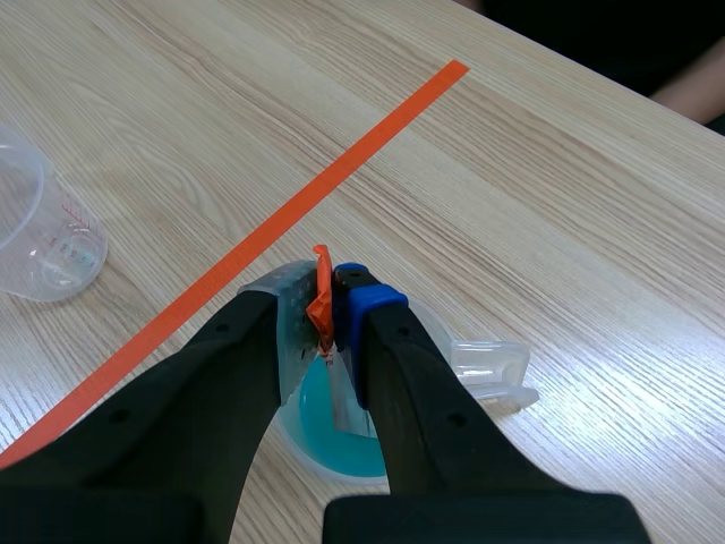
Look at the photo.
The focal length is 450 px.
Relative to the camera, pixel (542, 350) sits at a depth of 296 mm.
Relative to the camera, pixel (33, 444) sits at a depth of 300 mm.
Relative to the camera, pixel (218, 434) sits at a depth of 80 mm.
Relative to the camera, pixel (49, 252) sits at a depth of 293 mm.
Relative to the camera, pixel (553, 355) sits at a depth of 294 mm.
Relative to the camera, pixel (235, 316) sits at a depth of 93 mm.
